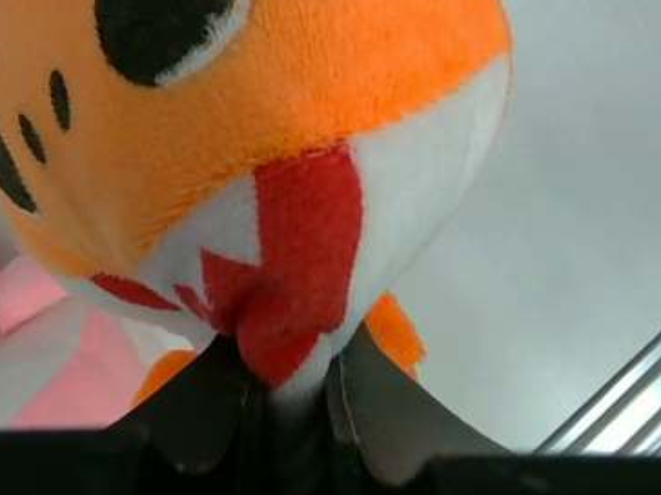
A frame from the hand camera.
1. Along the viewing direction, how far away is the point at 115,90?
8.8 cm
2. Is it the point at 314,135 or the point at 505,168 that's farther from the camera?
the point at 505,168
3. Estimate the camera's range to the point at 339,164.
8.5 cm
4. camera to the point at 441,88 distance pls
9.1 cm
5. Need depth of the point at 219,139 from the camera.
8.5 cm
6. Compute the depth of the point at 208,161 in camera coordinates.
8.6 cm
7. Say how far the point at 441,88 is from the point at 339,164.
1.8 cm
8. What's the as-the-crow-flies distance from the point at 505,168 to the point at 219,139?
38.8 cm
